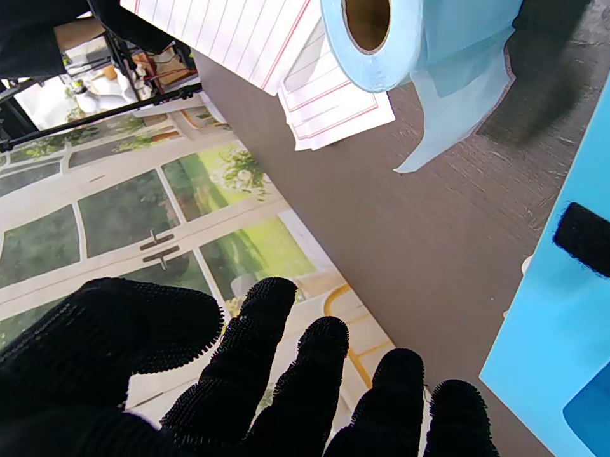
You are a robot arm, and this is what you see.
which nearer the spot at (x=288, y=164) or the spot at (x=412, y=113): The spot at (x=412, y=113)
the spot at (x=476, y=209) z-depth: 27.2 centimetres
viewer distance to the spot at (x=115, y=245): 65.9 centimetres
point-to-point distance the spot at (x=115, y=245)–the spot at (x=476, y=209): 63.8 centimetres
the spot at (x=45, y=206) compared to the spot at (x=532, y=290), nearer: The spot at (x=532, y=290)
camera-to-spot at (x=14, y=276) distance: 62.1 centimetres
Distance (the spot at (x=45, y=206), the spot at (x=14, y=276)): 20.4 centimetres
